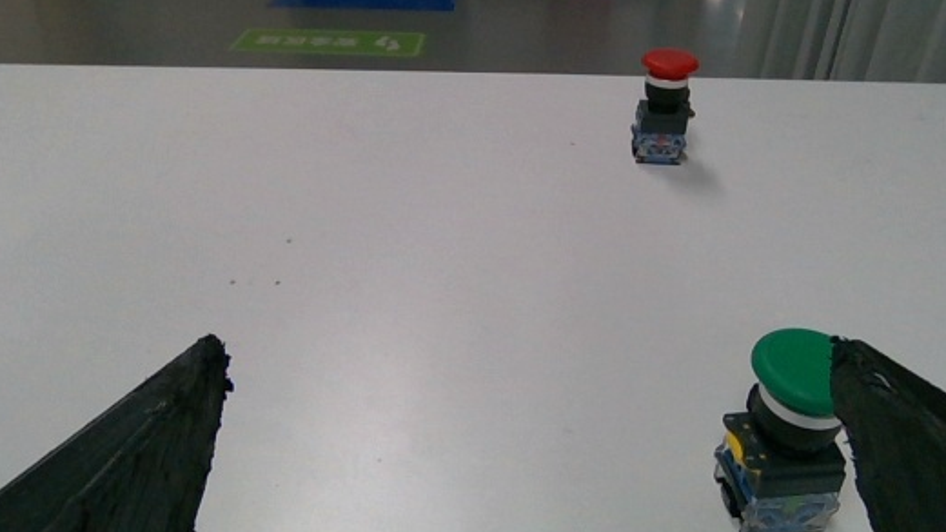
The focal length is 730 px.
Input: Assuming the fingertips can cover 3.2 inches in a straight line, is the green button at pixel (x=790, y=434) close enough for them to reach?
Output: no
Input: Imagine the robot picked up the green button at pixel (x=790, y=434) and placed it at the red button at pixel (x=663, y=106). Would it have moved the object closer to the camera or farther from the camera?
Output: farther
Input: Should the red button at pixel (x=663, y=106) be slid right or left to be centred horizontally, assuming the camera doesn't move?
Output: left
